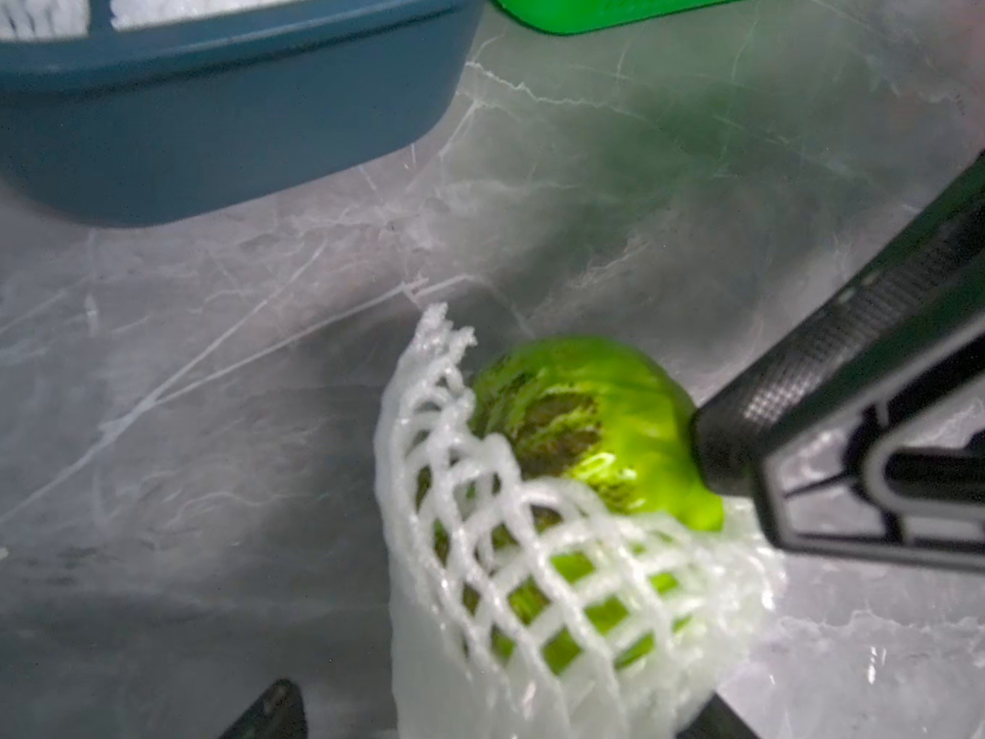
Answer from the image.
The up/down move of the end effector in its own frame that lines it up with the bumpy bright green custard apple located at (591,414) is 49 millimeters up.
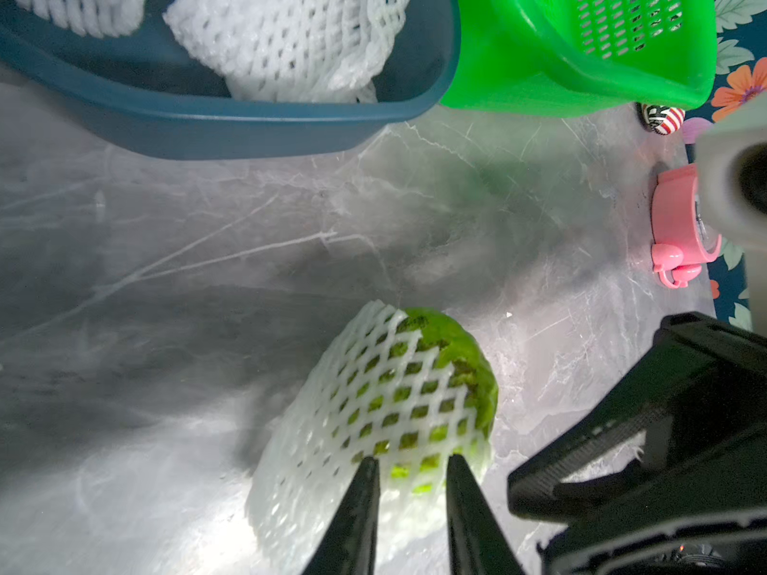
The up/down move of the end effector in its own frame that lines it up with the dark blue-grey plastic tub located at (132,106) is 90 millimeters up.
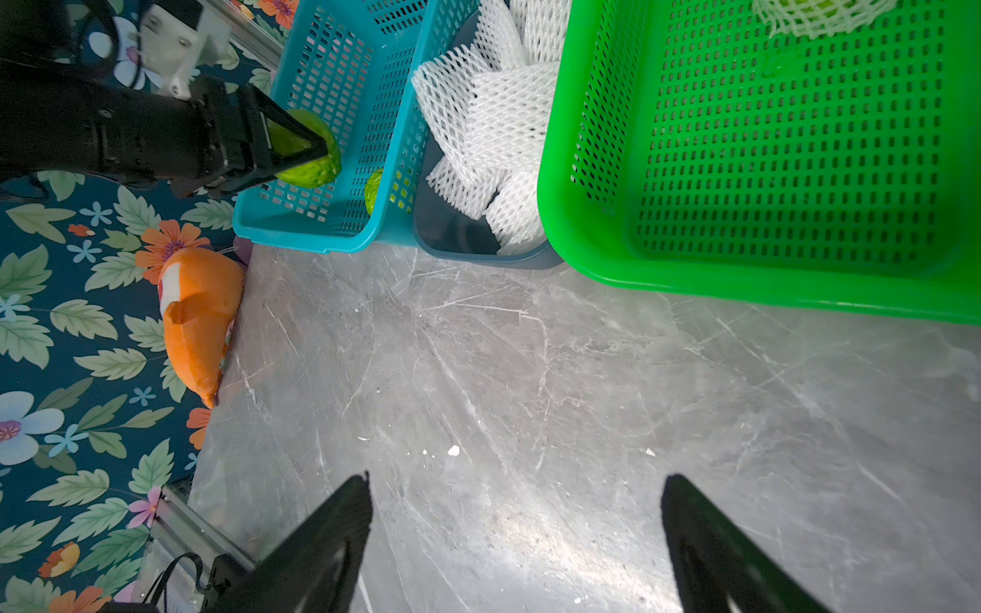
The up/down move of the end effector in its own frame that lines it up with the green basket located at (757,169) is 55 millimeters up.
